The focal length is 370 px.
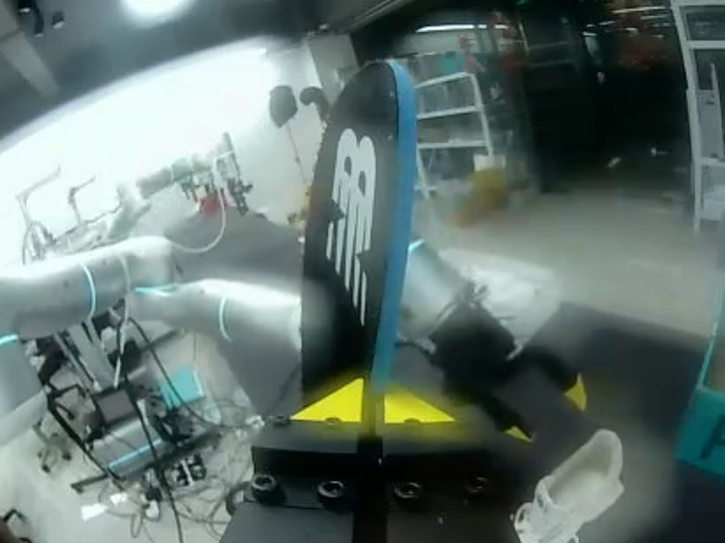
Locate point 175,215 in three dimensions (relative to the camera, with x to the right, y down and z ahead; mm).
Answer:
(-2150, -604, 3866)

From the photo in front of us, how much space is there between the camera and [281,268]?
1.613 metres

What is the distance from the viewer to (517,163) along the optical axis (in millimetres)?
3616

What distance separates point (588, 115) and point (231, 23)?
14.759 feet

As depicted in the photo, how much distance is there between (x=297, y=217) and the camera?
5020 millimetres

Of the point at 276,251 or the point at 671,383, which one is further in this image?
the point at 276,251

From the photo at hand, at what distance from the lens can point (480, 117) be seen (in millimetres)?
3385

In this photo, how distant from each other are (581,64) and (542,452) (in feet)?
13.028

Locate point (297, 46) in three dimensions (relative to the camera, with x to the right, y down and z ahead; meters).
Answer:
(-0.951, -3.122, 4.481)

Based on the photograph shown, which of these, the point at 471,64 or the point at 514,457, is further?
the point at 471,64

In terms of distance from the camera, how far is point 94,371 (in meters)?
1.681

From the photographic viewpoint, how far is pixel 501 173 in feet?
11.413

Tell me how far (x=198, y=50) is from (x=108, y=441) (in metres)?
4.351

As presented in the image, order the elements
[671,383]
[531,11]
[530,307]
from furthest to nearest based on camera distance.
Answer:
[531,11] > [530,307] > [671,383]

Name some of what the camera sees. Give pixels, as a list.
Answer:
- insole [357, 233]

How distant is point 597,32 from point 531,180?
1.798 metres

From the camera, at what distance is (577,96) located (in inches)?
124.85

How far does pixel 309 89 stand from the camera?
15.364 ft
